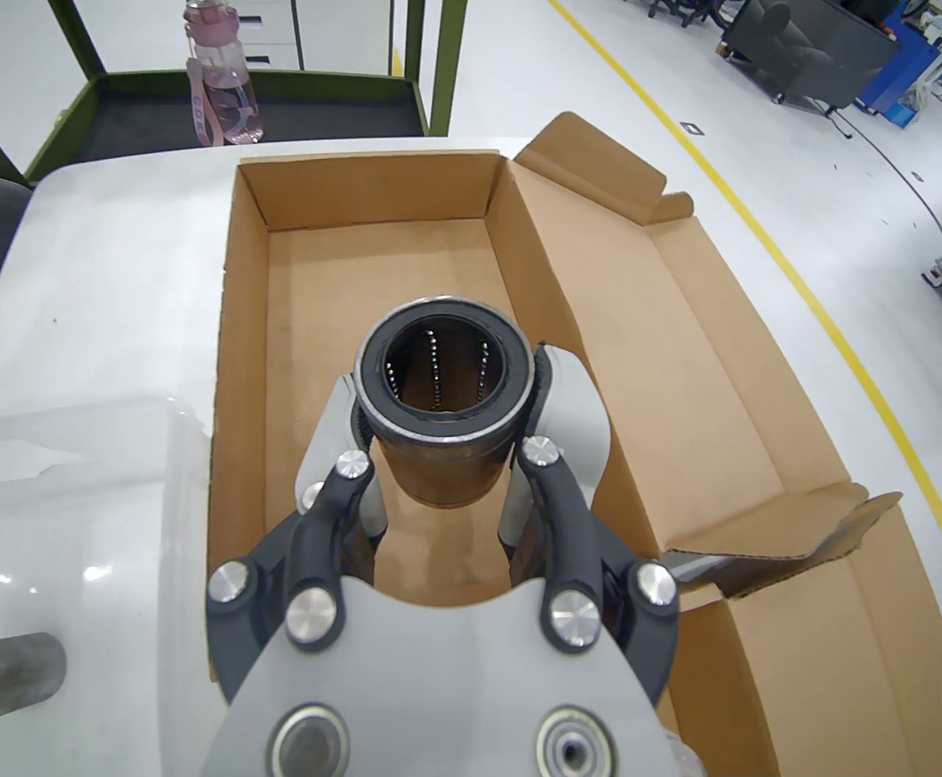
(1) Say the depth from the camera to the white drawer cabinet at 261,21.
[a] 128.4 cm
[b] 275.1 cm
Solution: [a]
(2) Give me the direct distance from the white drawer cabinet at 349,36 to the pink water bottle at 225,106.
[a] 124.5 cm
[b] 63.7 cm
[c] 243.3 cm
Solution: [a]
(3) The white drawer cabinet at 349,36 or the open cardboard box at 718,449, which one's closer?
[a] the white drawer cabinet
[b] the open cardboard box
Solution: [b]
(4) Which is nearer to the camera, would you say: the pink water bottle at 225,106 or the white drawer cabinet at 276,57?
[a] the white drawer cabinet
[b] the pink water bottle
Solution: [b]
